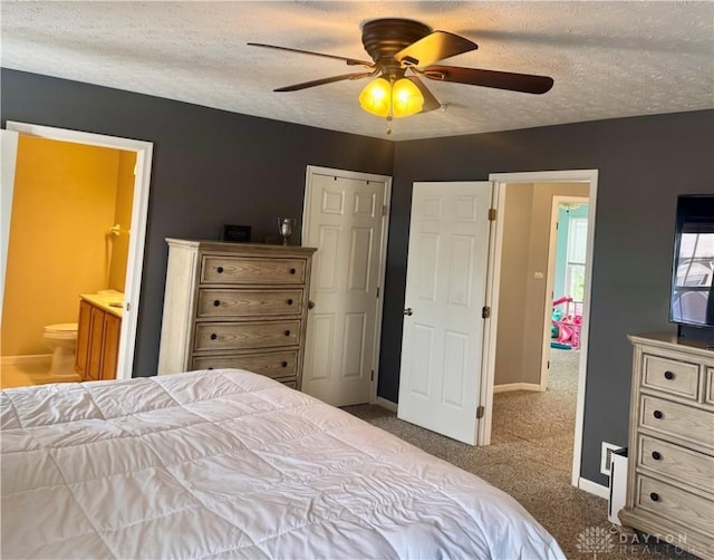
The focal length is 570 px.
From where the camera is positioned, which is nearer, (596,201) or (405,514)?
(405,514)

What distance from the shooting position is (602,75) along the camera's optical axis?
282cm

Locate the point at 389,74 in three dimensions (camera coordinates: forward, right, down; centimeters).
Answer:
(227, 13, -81)

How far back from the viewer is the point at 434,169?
4906 mm

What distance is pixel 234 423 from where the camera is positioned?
6.98 feet

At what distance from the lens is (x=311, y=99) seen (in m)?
3.78

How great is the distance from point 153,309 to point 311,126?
1.96 meters

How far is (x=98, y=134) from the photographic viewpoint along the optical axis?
3.80m

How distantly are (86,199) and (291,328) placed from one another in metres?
3.19

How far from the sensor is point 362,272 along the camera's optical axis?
17.1ft

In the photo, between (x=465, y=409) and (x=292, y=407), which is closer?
(x=292, y=407)

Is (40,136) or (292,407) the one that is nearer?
(292,407)

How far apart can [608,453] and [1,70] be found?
4467 millimetres

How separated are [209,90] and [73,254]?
10.2ft

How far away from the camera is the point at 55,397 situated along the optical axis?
2.28 metres

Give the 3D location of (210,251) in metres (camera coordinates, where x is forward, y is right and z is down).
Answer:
(3.72, -0.95, -0.18)

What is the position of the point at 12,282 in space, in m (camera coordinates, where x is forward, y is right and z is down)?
(5.61, -3.37, 0.03)

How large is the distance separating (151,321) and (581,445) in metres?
3.09

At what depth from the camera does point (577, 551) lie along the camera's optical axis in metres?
2.92

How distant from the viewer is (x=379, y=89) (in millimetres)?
2271

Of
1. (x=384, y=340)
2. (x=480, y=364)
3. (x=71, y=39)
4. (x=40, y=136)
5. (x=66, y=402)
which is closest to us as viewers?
(x=66, y=402)

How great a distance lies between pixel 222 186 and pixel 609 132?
275cm

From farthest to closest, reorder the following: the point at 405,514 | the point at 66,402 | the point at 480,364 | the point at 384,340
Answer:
the point at 384,340 > the point at 480,364 > the point at 66,402 > the point at 405,514
